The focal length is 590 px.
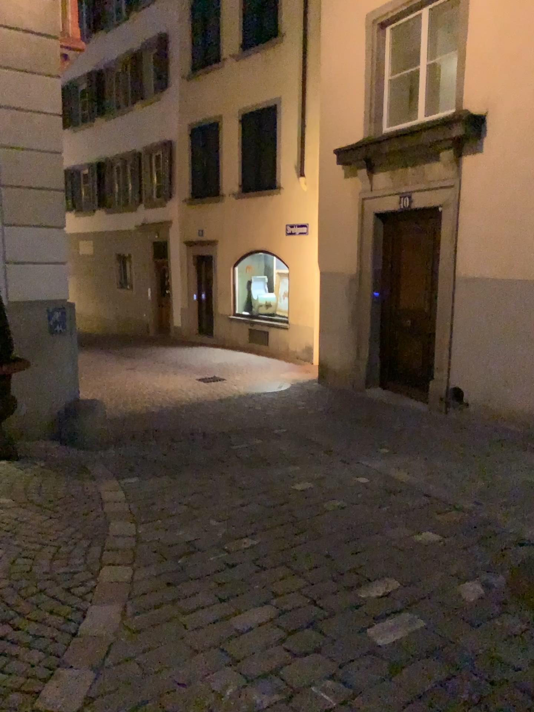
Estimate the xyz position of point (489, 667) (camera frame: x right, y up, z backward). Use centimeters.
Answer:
(81, -116, -215)

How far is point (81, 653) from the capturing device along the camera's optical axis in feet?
7.30

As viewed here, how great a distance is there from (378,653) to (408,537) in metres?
1.17

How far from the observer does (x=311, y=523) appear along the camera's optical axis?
11.7 ft

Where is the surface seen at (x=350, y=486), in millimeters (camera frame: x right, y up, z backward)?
(600, -984, -4191)

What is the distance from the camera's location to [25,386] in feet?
15.7

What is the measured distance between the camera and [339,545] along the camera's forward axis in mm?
3219

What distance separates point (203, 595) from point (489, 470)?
2.73 metres

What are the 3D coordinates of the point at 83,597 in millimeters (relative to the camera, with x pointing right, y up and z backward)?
(-811, -1111, -2625)

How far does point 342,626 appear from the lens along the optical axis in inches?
95.2

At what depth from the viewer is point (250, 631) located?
7.83 feet

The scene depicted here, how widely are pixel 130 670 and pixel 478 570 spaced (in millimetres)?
1734

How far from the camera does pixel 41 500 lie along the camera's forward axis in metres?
3.77

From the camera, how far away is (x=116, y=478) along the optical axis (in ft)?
14.3

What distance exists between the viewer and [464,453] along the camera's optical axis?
495 cm

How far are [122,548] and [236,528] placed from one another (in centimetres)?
67
